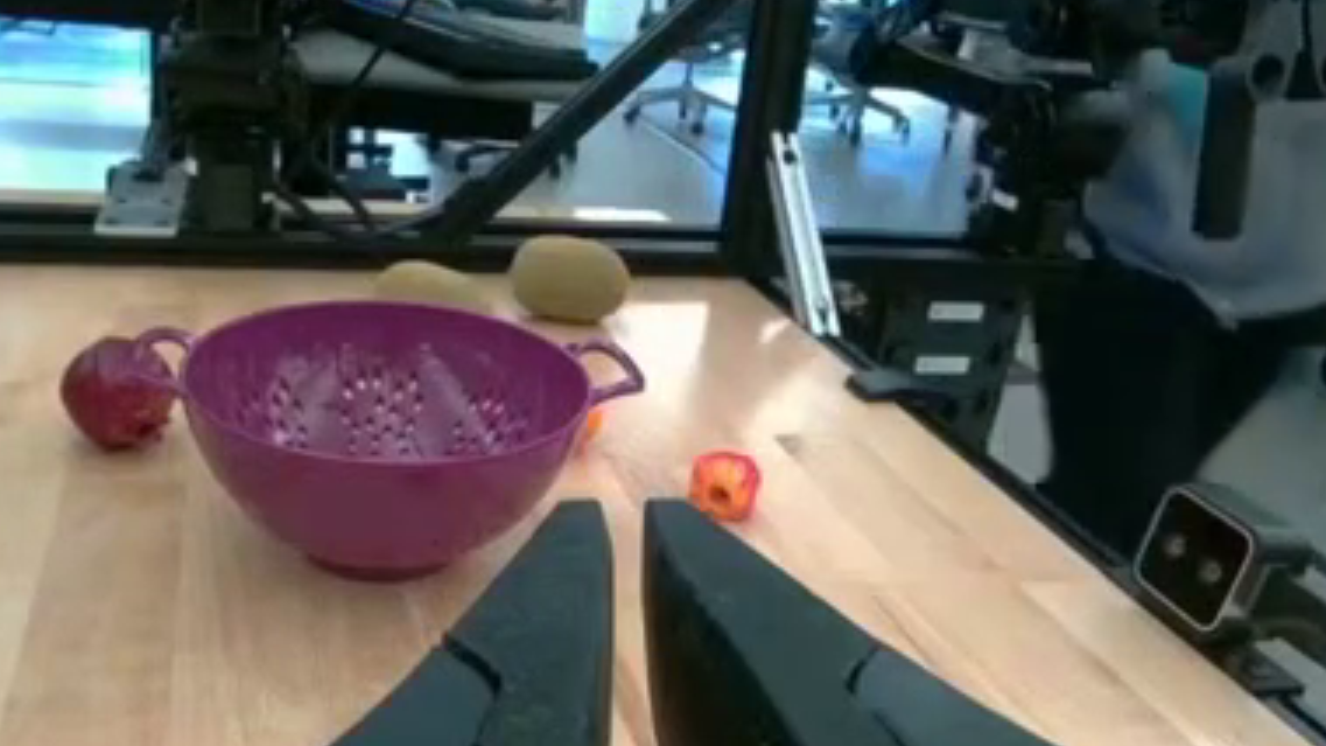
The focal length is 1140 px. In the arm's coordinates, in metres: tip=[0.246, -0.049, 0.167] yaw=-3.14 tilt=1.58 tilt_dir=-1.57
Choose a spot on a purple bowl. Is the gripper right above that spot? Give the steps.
Purple bowl: at (383, 415)
Spot straight below the gripper: below the picture
Offset right in the picture ≈ -0.053 m
Offset up in the picture ≈ 0.334 m
Picture right, in the arm's axes = (cos(yaw), sin(yaw)) = (cos(-3.14), sin(-3.14)) = (-1.000, -0.002)
Picture up, in the arm's axes = (-sin(yaw), cos(yaw)) = (0.002, -1.000)
Move = offset right * picture right + offset up * picture up = -0.053 * (-1.000, -0.002) + 0.334 * (0.002, -1.000) = (0.054, -0.334) m
Target = tip + move = (0.246, -0.049) + (0.054, -0.334) = (0.300, -0.383) m
Distance to move = sqrt(0.054^2 + (-0.334)^2) = 0.338 m
Lined up (within 0.02 m)? 0.338 >= 0.02, so no
